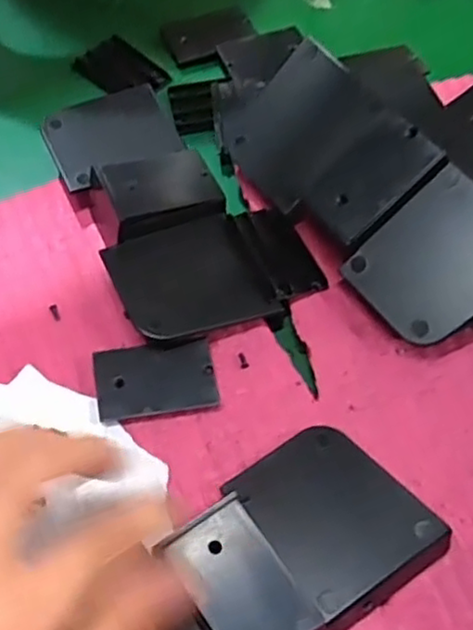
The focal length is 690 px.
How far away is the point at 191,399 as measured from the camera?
317 millimetres

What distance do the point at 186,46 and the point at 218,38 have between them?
0.066 ft

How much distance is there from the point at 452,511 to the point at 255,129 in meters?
0.219

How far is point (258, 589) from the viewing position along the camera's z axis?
0.826ft

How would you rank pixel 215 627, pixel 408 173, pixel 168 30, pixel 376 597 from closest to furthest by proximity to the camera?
pixel 215 627
pixel 376 597
pixel 408 173
pixel 168 30

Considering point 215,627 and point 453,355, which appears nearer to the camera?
point 215,627

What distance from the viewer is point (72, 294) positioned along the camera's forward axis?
35.0 cm

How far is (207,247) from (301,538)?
150mm

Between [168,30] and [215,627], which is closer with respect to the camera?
[215,627]

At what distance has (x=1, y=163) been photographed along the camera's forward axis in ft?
1.333

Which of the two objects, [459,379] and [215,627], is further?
[459,379]

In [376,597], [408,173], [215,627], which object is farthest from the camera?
[408,173]

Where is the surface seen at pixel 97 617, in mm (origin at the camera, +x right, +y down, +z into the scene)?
(-42, 91, 200)

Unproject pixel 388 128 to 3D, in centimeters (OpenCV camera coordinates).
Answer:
(7.1, -8.7, 34.5)

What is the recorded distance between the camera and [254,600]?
9.85 inches

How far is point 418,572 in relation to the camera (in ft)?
0.919

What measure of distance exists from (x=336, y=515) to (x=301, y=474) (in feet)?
0.074

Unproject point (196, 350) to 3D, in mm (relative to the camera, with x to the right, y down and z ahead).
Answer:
(-19, 17, 330)

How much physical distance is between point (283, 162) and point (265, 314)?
84 millimetres

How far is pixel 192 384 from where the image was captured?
32.0 centimetres

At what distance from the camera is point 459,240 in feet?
1.086

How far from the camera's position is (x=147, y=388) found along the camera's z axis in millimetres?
318

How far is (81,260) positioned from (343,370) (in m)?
0.145
